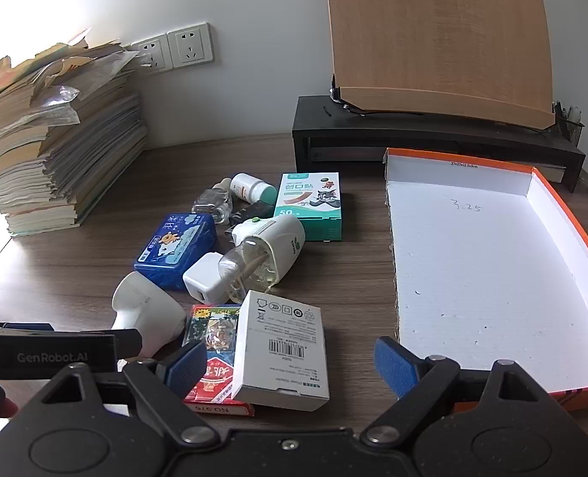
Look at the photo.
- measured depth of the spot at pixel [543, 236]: 307mm
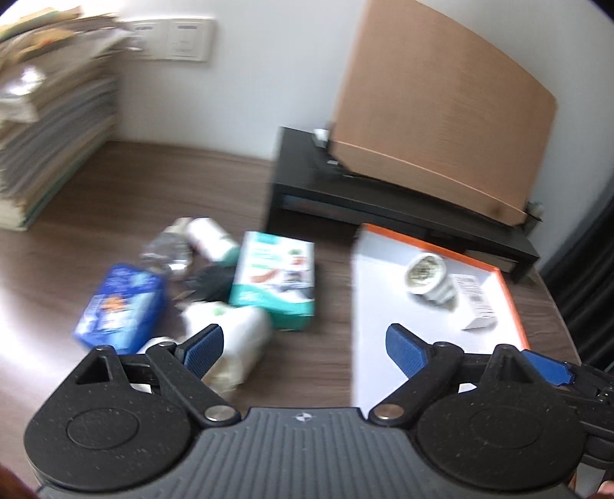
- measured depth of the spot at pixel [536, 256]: 397mm
